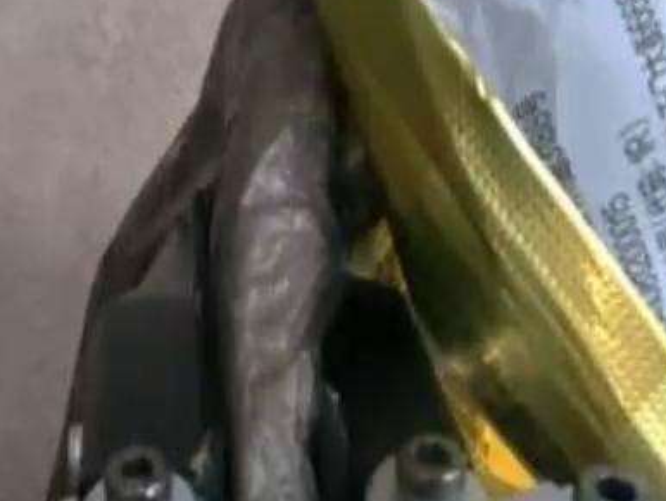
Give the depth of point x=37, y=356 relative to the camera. 39.7 centimeters.
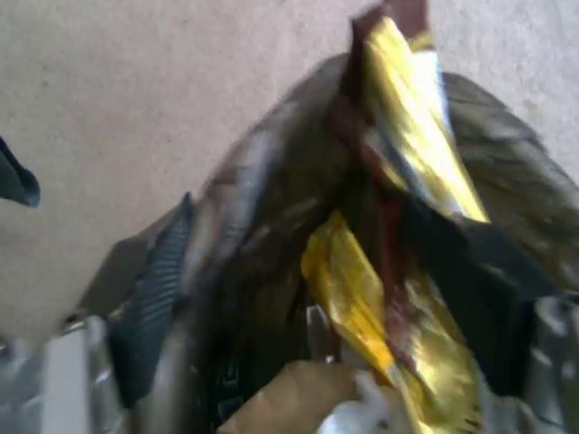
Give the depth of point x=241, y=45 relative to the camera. 48.3 centimeters.
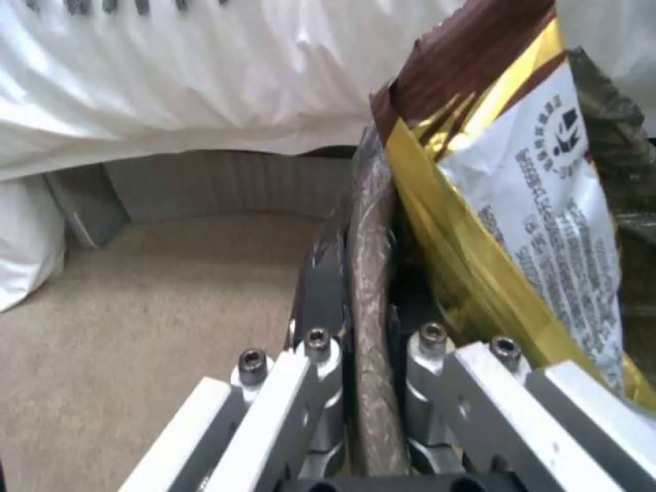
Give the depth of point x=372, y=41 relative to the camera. 39.5 centimeters.
